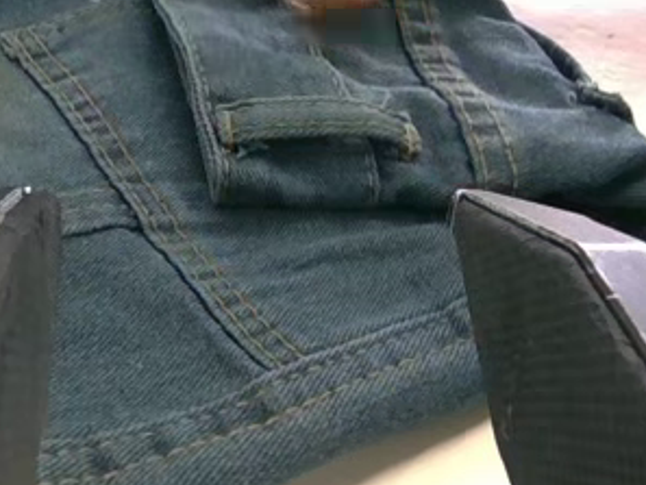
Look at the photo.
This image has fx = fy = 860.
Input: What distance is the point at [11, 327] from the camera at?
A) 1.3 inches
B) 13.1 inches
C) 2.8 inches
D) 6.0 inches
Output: C) 2.8 inches
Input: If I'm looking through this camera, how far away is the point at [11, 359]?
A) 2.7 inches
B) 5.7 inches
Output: A) 2.7 inches
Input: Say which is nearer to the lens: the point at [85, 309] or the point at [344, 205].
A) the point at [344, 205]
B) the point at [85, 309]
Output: B) the point at [85, 309]
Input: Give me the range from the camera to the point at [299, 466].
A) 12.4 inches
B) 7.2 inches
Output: B) 7.2 inches
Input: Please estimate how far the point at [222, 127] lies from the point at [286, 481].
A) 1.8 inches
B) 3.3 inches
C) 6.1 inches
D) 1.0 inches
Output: B) 3.3 inches
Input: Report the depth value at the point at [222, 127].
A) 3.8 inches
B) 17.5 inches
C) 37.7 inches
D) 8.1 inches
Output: D) 8.1 inches
